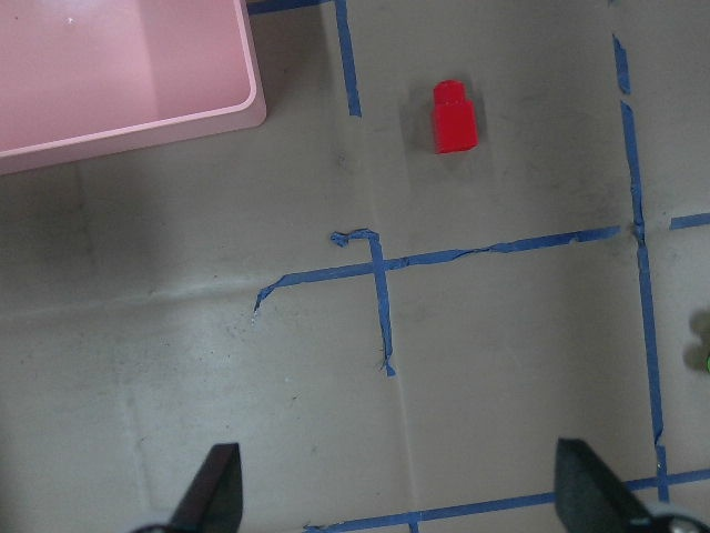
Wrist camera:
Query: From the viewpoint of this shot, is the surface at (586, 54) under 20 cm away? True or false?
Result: False
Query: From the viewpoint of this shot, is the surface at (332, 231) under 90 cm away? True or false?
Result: True
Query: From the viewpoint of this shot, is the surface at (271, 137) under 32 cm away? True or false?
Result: False
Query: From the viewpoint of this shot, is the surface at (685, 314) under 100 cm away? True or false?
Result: True
